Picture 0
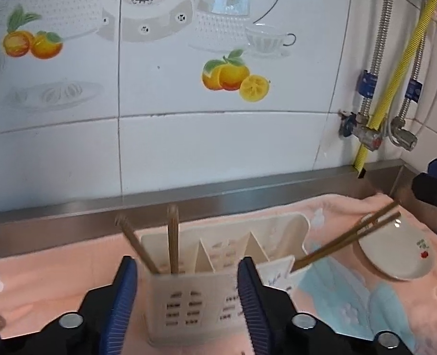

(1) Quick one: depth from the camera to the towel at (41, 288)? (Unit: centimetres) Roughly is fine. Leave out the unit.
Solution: 32
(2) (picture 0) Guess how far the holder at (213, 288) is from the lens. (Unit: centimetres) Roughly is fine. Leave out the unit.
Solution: 26
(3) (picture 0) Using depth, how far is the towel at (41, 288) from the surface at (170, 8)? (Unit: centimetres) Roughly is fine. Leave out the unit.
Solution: 38
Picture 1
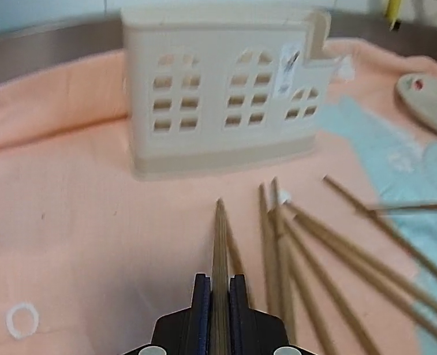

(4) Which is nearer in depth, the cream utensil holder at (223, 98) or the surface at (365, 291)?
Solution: surface at (365, 291)
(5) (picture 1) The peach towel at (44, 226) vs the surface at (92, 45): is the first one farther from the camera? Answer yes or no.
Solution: No
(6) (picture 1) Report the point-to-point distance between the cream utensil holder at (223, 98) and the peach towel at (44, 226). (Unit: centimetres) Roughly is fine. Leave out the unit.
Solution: 18
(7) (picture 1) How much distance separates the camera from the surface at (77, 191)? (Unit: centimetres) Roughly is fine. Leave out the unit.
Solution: 30
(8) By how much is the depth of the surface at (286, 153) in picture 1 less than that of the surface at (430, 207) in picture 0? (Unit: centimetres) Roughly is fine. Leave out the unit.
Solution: 20
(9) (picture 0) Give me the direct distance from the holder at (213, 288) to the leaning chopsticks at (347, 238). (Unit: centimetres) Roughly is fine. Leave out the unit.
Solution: 15
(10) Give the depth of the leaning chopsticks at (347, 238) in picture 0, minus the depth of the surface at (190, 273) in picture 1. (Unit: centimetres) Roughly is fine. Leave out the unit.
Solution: 4
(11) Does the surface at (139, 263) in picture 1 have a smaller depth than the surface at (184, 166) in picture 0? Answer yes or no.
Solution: Yes
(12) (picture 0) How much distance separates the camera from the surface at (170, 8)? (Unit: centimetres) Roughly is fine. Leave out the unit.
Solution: 28
